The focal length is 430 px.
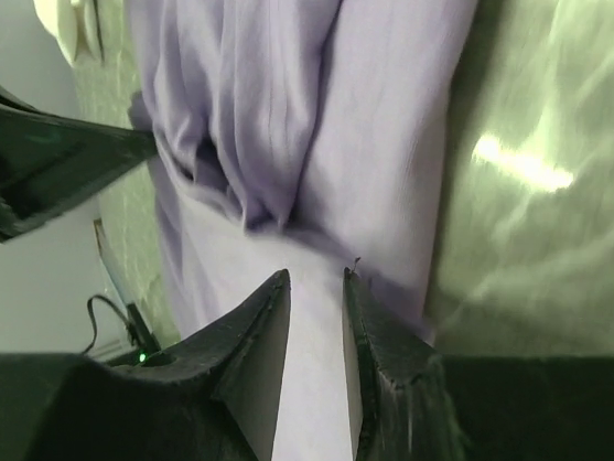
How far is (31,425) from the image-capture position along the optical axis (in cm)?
3.2

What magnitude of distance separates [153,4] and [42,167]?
4.24 inches

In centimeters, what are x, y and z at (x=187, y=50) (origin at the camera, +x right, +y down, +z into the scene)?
(-5.0, -7.6, 18.4)

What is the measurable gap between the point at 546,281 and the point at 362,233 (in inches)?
2.34

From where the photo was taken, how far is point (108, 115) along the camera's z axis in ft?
1.46

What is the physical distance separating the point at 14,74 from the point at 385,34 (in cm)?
62.5

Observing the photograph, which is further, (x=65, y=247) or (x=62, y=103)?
(x=65, y=247)

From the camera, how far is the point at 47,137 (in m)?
0.24

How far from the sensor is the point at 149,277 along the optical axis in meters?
0.49

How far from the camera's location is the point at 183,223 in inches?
10.88

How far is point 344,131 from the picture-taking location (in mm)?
136

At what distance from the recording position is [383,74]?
115 millimetres

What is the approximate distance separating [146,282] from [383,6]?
47.4 centimetres

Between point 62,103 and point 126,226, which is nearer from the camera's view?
point 126,226

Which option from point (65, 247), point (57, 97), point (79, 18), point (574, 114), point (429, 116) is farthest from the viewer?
point (65, 247)

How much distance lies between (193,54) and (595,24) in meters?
0.15

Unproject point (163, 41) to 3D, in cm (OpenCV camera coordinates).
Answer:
(-6.3, -8.3, 19.2)

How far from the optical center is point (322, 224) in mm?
162

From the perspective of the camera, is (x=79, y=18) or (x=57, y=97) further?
(x=57, y=97)

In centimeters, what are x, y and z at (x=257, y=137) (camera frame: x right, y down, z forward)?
(-1.8, -3.5, 16.3)

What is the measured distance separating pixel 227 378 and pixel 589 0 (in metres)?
0.09

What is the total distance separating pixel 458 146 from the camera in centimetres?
10.7

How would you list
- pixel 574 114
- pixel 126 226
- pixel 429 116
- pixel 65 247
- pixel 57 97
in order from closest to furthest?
pixel 574 114
pixel 429 116
pixel 126 226
pixel 57 97
pixel 65 247
